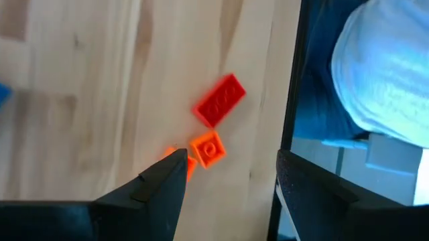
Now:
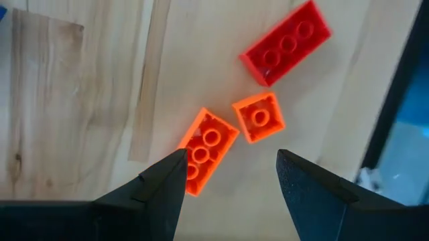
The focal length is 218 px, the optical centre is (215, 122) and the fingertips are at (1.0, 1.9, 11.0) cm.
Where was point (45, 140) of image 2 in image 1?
[41, 186]
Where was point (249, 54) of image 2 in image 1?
[197, 108]
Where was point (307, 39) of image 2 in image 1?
[232, 96]
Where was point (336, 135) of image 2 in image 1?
[258, 156]
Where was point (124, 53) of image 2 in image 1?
[109, 114]
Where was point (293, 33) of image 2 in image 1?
[223, 93]
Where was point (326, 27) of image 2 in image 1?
[242, 88]
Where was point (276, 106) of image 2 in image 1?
[219, 140]
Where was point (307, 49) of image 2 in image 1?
[233, 103]
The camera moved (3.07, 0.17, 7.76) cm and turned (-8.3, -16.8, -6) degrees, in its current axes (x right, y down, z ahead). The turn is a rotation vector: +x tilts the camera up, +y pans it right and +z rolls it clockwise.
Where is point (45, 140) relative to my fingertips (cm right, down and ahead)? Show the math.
In image 1: (41, 186)
Lens distortion: small
With the camera's turn undone = (41, 186) rotated by (8.3, 16.8, 6) degrees = (127, 133)
Shift in x = 127 - 45 = 82 px
Pixels from centre = 127 - 215 = -88 px
Depth = (focal length × move right - pixels from centre × move ahead) / shift = (218 × 3.07 - (-88) × 7.76) / 82 = (669.26 - (-682.88)) / 82 = 1352.14 / 82 = 16.5 cm
Right of the camera ≈ -13.1 cm
Down from the camera ≈ 1.4 cm
Offset = (right, down, depth) - fingertips = (-13.1, 1.4, 16.5) - (1.0, 1.9, 11.0) = (-14.1, -0.5, 5.5) cm
Between the fingers? no
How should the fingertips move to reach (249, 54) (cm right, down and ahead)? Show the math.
In image 1: (197, 108)
Lens distortion: small
With the camera's turn undone = (197, 108) rotated by (8.3, 16.8, 6) degrees = (265, 77)
Shift in y = 77 - 54 = 23 px
Pixels from centre = 77 - 122 = -45 px
Depth = (focal length × move down - pixels from centre × move ahead) / shift = (218 × 0.17 - (-45) × 7.76) / 23 = (37.06 - (-349.2)) / 23 = 386.26 / 23 = 16.8 cm
Right of the camera = (x - centre x) × depth / focal length = (249 - 215) × 16.8 / 218 = 2.6 cm
Down from the camera = (y - centre y) × depth / focal length = (54 - 122) × 16.8 / 218 = -5.2 cm
Offset = (right, down, depth) - fingertips = (2.6, -5.2, 16.8) - (1.0, 1.9, 11.0) = (1.6, -7.1, 5.8) cm
Between the fingers? no
